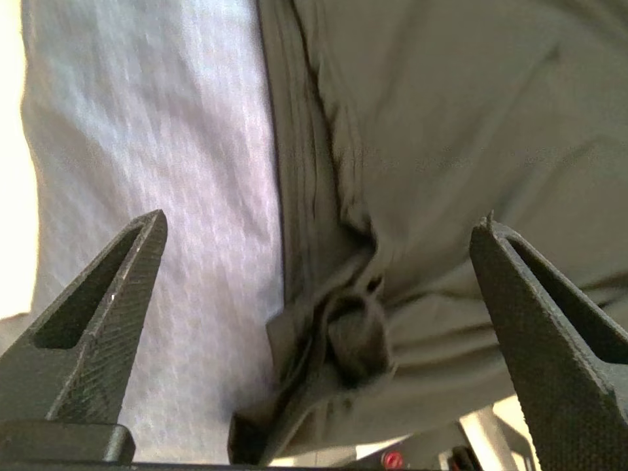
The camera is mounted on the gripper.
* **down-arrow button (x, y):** Down-arrow button not visible
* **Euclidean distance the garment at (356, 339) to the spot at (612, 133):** 26 centimeters
